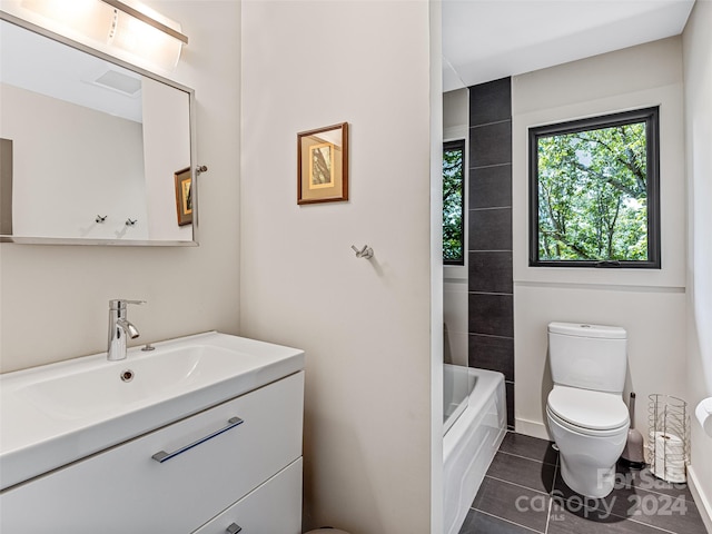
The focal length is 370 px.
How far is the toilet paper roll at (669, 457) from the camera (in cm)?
201.6
